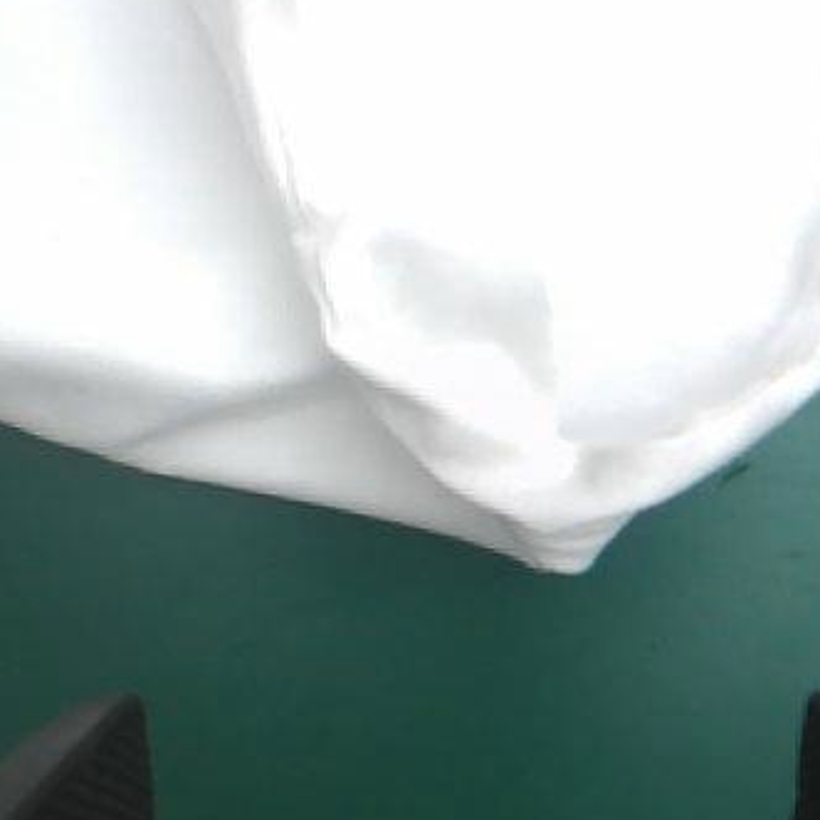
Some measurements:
<question>Quick check: fingertips to the T-shirt at (603, 176), along the approach axis, how far?
a. 4.0 cm
b. 6.2 cm
c. 9.7 cm</question>
<answer>c.</answer>
<question>Sideways move to line up with the T-shirt at (603, 176), please.
a. 2.3 cm left
b. 2.3 cm right</question>
<answer>b.</answer>
<question>In the camera's picture, would you move the gripper up or down to point at the T-shirt at (603, 176)?
a. down
b. up</question>
<answer>b.</answer>
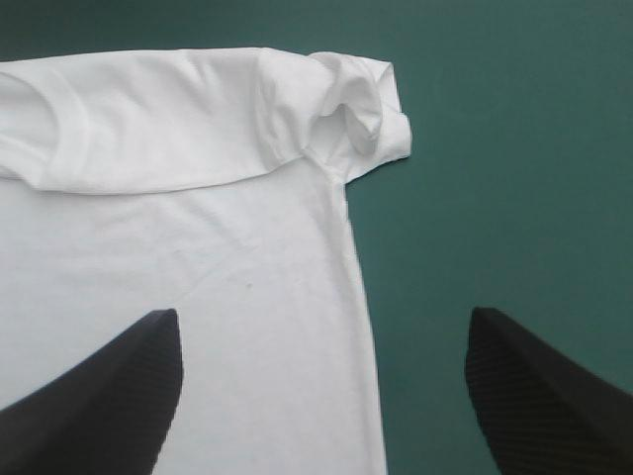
<question>Quick check: fingertips to the T-shirt at (178, 247), along the approach axis, how far?
a. 24.9 cm
b. 12.5 cm</question>
<answer>a.</answer>
<question>Sideways move to line up with the T-shirt at (178, 247), please.
a. 11.0 cm left
b. 11.0 cm right</question>
<answer>a.</answer>
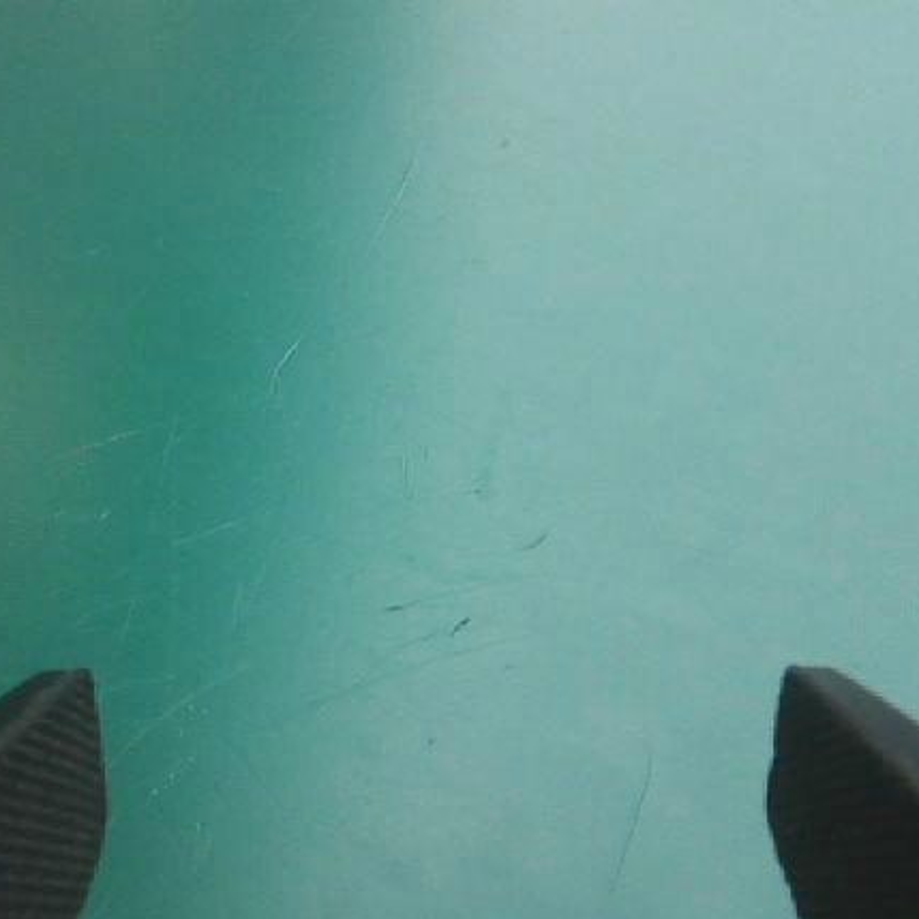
<question>Quick check: fingertips to the teal-green cover at (420, 320), along the approach axis, how far?
a. 23.2 cm
b. 42.7 cm</question>
<answer>a.</answer>
<question>Sideways move to line up with the teal-green cover at (420, 320), please. (in cm)</question>
<answer>0.1 cm left</answer>
